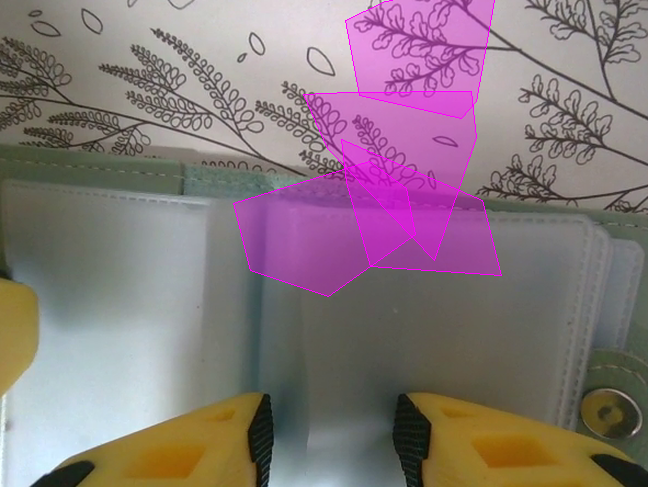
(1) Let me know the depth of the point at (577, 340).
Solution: Roughly 3.1 inches.
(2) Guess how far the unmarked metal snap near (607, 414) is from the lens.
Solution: Roughly 3.1 inches.
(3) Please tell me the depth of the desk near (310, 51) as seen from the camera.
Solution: Roughly 3.3 inches.
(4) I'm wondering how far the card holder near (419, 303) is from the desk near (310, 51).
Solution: Roughly 2.1 inches.
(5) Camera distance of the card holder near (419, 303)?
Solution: Roughly 3.2 inches.
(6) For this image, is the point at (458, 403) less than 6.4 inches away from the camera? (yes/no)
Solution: Yes.
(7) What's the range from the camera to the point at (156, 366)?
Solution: Roughly 3.6 inches.
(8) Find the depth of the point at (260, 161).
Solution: Roughly 3.5 inches.
